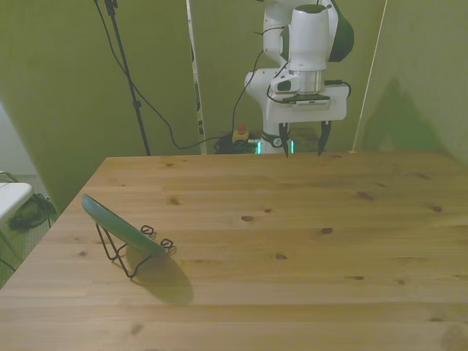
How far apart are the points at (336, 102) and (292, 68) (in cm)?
13.8
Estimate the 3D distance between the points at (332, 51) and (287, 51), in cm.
11.4
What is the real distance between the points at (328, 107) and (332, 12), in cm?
24.9
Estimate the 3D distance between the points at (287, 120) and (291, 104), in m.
0.040
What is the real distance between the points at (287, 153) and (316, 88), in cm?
18.6
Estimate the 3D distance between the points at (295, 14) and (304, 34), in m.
0.051
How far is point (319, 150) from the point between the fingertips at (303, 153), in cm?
4.2
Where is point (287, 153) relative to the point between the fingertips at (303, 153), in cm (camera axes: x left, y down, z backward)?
4.6, 0.1, 1.1
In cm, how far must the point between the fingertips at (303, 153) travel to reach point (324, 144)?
5.9
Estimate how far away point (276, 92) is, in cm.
66.5
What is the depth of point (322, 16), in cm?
58.7
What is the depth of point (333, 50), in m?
0.687
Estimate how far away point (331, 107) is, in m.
0.690
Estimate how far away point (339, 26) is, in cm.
67.4
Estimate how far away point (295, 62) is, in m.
0.642
